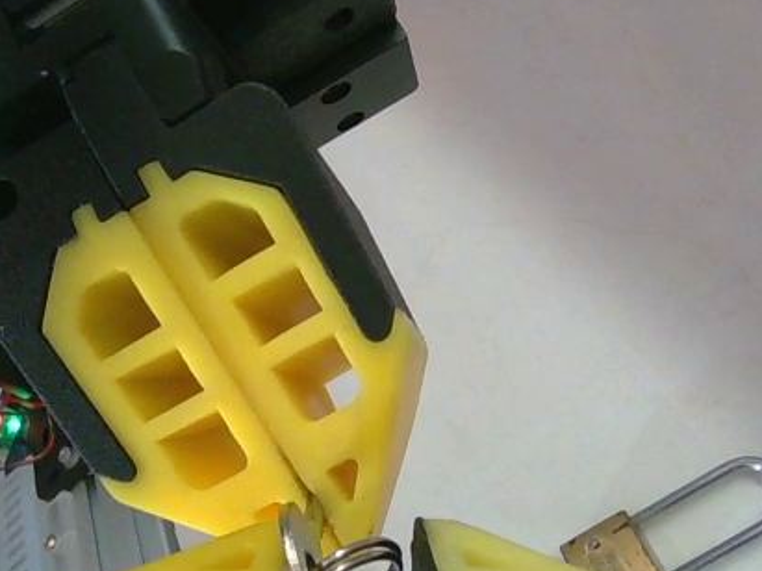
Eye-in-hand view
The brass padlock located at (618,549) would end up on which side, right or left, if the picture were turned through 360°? right
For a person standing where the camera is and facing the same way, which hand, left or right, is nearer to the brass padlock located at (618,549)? right
